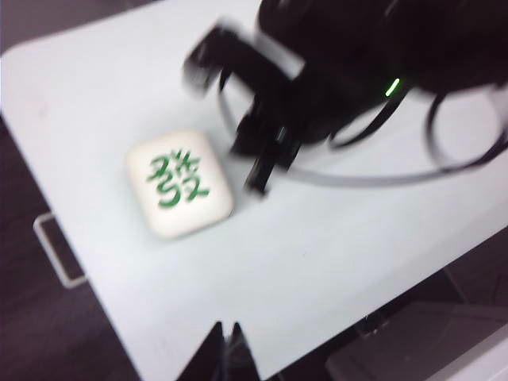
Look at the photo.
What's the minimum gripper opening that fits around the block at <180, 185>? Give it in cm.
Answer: roughly 8.4 cm
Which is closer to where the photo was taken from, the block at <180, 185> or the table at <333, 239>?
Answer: the block
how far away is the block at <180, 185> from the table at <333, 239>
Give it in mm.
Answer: roughly 185 mm
